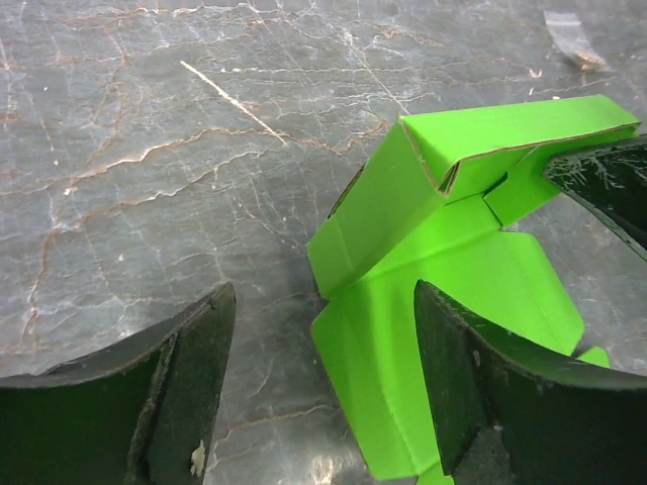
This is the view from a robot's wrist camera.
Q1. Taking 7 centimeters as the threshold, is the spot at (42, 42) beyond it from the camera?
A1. yes

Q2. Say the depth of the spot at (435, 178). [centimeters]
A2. around 10.6 centimeters

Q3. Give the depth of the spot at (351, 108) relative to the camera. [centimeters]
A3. around 22.7 centimeters

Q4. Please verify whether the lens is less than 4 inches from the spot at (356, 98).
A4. no

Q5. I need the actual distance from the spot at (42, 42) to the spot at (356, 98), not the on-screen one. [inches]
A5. around 6.2 inches

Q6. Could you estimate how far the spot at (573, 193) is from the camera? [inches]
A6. around 7.2 inches

